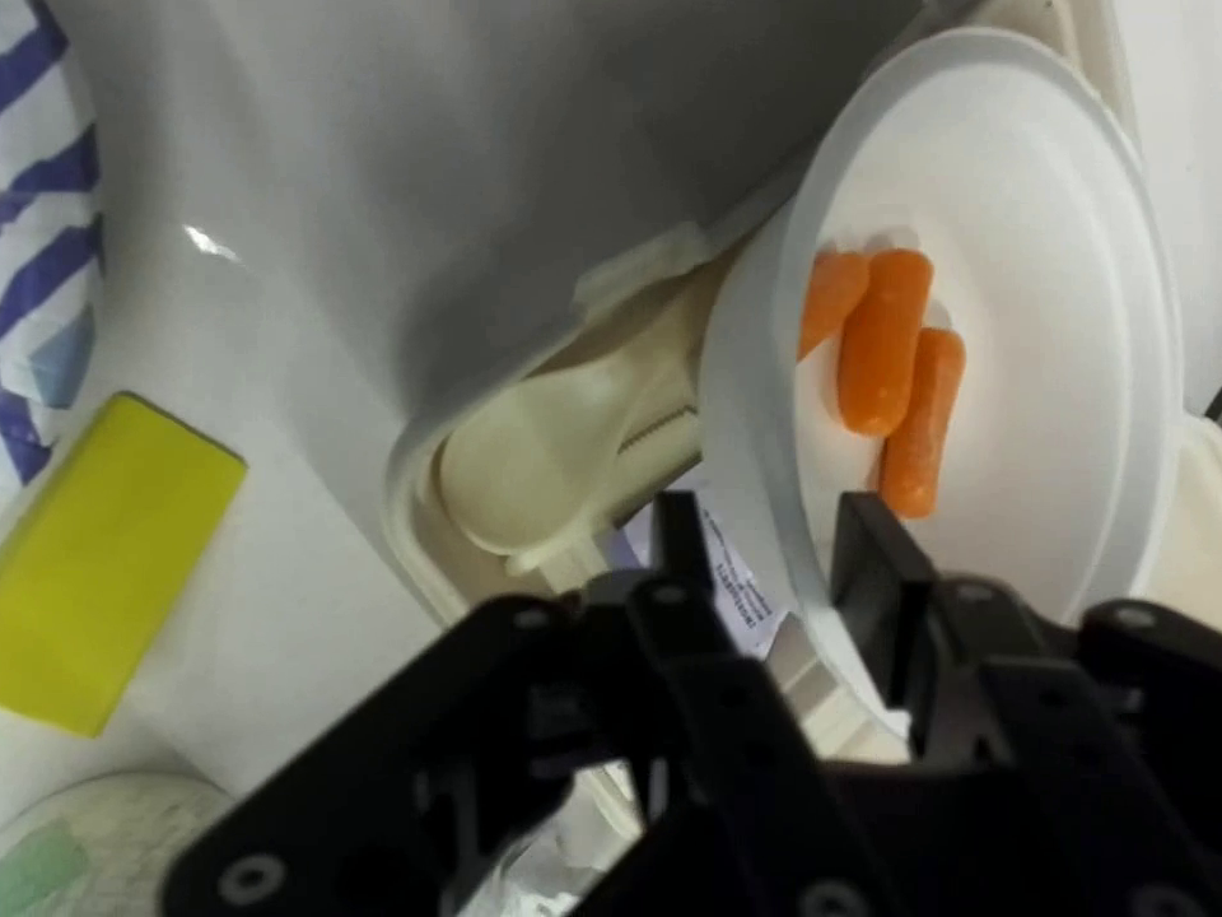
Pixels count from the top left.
[request] I need the length of the yellow block at [46, 634].
a: 13.0 cm
b: 5.9 cm
[reply] b: 5.9 cm
[request] So how far away from us is the yellow block at [46, 634] in this picture?
a: 4.9 cm
b: 2.7 cm
c: 9.1 cm
d: 17.0 cm
[reply] d: 17.0 cm
